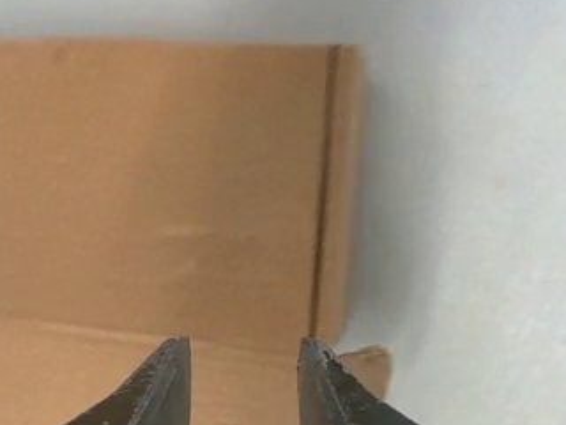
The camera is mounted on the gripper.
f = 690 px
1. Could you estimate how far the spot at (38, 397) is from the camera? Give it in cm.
22.8 centimetres
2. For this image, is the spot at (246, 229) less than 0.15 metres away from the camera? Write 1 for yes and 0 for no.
0
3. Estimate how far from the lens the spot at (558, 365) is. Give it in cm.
24.0 centimetres
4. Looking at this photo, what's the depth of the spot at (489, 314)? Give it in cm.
24.5 centimetres
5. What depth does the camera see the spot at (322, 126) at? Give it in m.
0.206 metres
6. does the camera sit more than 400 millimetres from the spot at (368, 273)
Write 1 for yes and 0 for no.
0
